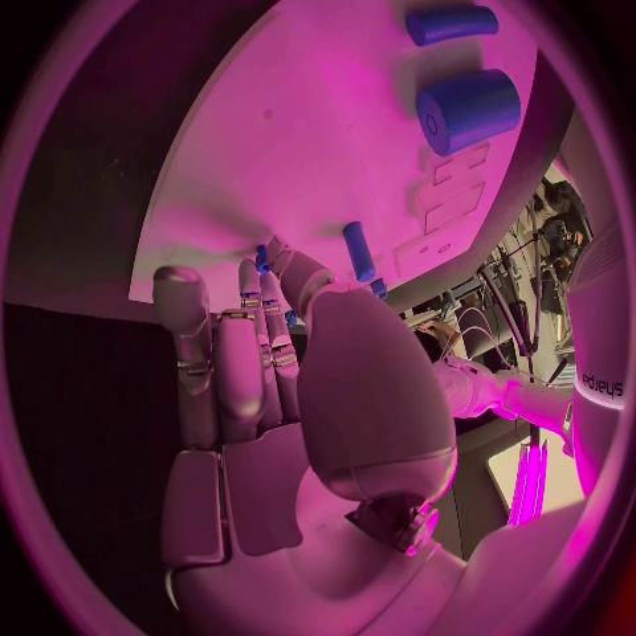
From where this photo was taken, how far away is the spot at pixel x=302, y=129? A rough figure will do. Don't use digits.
Seven centimetres.
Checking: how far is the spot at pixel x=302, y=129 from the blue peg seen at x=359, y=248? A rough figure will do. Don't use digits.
Eight centimetres.
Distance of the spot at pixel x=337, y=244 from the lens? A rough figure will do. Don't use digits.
Seventeen centimetres.
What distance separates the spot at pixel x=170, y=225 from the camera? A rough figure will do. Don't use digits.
Nine centimetres.
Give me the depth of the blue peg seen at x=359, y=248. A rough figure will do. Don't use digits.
Thirteen centimetres.
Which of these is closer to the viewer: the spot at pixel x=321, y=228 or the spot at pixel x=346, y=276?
The spot at pixel x=321, y=228.
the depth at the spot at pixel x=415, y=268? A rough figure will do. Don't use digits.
Twenty-eight centimetres.
